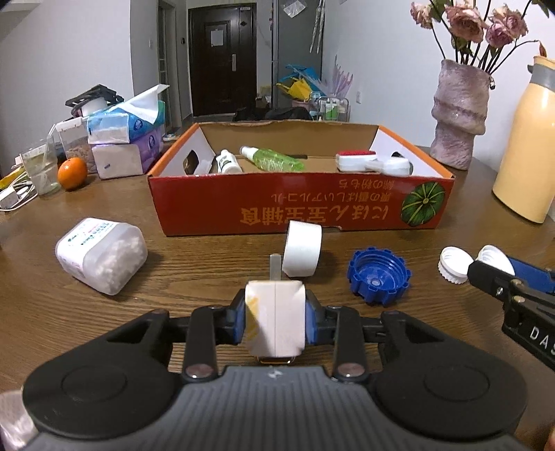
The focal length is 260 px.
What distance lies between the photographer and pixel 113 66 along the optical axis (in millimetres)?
1825

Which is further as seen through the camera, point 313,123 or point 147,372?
point 313,123

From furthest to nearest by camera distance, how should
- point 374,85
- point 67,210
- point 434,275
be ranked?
point 374,85 → point 67,210 → point 434,275

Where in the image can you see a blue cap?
(380, 276)

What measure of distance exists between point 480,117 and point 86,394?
2.122 ft

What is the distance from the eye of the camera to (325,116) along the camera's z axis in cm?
178.8

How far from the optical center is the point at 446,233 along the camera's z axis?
275 millimetres

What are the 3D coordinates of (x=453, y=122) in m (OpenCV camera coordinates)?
(0.373, -0.228, 0.416)

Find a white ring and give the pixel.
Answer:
[302,248]

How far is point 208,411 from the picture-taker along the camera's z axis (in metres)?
0.044

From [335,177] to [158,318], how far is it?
0.630 feet

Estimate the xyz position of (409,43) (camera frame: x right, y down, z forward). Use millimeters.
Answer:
(641, -904, 882)

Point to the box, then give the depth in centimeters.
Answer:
(302,205), 24.9 centimeters

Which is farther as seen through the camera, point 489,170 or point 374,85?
point 374,85

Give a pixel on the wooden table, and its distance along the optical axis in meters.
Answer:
(194, 271), 0.225 meters

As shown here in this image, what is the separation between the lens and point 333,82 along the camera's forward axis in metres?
2.120

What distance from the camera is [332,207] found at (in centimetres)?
25.2

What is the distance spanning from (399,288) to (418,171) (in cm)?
20.3

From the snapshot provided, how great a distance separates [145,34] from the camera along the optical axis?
2004 millimetres

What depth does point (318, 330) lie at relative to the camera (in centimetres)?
10.0

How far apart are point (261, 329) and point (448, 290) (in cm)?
18.9
